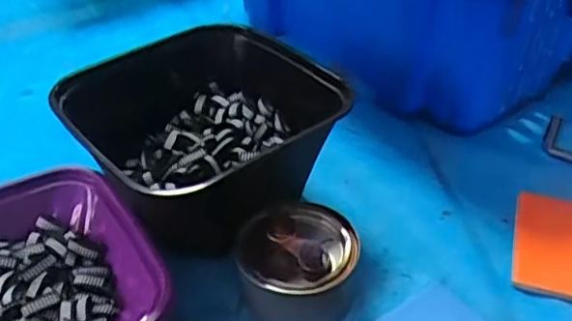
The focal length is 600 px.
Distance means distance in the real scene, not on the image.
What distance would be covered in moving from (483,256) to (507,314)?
0.057 m

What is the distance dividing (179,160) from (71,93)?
96 mm

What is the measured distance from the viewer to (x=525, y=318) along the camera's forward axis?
40.5cm

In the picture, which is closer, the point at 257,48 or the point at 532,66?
the point at 257,48

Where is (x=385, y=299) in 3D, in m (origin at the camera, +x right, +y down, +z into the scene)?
(0.070, 0.098, 0.425)

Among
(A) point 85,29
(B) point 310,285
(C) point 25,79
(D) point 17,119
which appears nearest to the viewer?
(B) point 310,285

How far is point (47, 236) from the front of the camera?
463 mm

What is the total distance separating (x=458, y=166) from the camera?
21.09 inches

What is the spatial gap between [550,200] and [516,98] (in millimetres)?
212

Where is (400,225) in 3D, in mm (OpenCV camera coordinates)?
(92, 52, 479)

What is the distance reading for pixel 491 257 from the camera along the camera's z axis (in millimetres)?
453

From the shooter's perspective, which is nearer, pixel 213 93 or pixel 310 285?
pixel 310 285

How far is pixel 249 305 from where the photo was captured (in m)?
0.417

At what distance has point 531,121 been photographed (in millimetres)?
597

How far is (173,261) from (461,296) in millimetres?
205

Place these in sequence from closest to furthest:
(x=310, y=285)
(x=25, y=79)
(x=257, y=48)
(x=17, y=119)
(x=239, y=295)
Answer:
(x=310, y=285) → (x=239, y=295) → (x=257, y=48) → (x=17, y=119) → (x=25, y=79)

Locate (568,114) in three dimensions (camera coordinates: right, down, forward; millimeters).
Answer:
(281, -46, 596)

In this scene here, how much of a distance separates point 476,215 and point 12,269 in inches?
14.10

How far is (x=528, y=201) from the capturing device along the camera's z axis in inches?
19.36

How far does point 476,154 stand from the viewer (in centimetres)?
54.2

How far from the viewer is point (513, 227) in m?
0.481

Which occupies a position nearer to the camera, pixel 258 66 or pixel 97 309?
pixel 97 309

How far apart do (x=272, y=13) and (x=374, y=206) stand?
38.1cm
